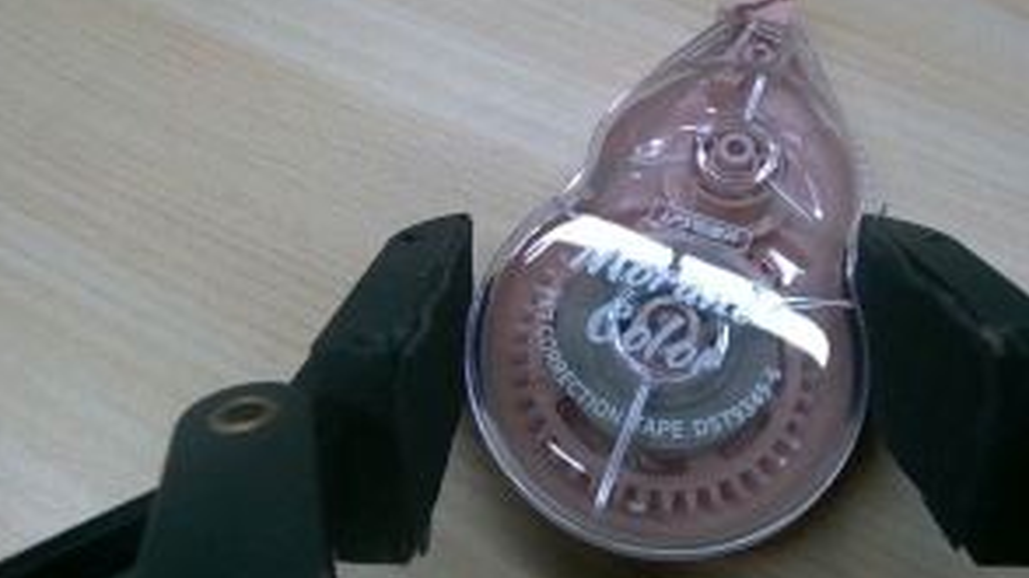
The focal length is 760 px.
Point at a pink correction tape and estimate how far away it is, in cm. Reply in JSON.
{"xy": [666, 366], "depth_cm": 8.3}
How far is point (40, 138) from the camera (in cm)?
13.2
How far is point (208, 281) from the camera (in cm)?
11.9
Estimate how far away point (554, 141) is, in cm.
12.9
